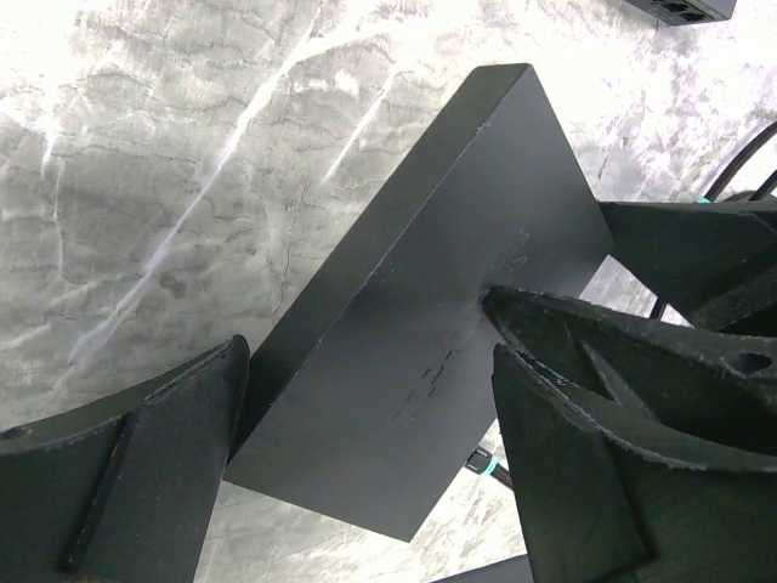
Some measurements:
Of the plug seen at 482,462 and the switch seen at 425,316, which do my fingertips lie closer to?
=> The switch.
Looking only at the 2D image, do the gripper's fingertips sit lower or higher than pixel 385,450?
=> Higher.
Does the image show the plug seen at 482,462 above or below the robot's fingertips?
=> Below.
